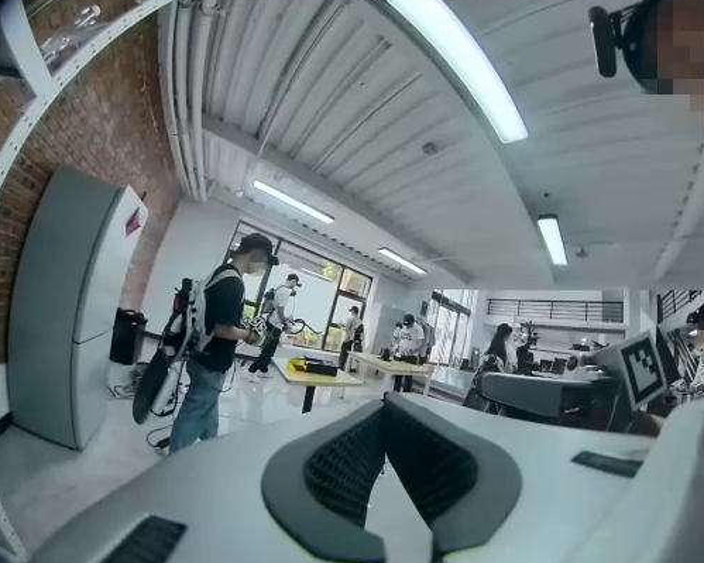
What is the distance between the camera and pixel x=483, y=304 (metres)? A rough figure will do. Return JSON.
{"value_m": 4.6}
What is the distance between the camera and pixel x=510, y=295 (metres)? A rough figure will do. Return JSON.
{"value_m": 4.0}
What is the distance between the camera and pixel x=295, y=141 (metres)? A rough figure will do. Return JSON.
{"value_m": 2.2}
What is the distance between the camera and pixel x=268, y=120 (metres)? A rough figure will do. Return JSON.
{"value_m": 1.9}
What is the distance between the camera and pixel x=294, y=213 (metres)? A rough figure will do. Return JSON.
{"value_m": 4.0}
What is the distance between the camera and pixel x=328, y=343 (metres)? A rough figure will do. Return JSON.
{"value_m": 4.9}
